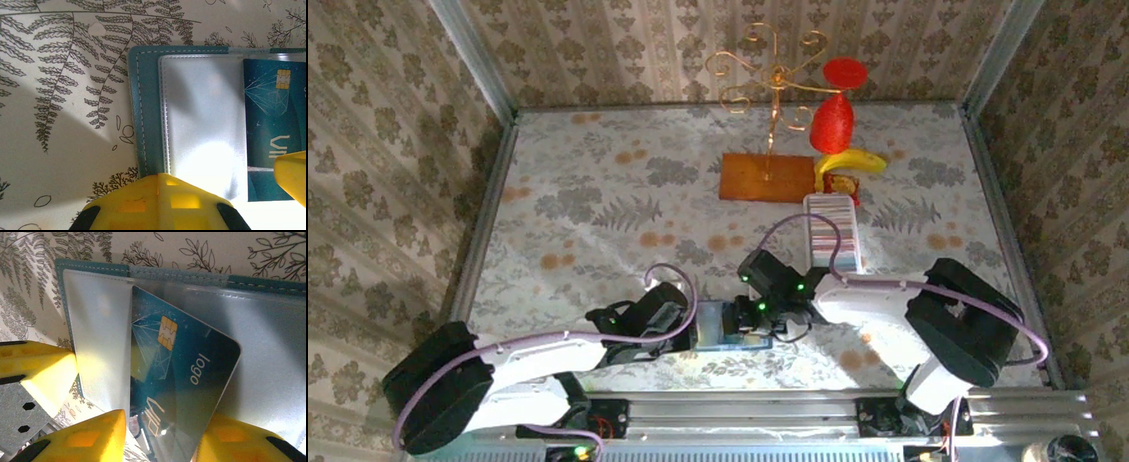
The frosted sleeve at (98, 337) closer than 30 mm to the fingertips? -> Nope
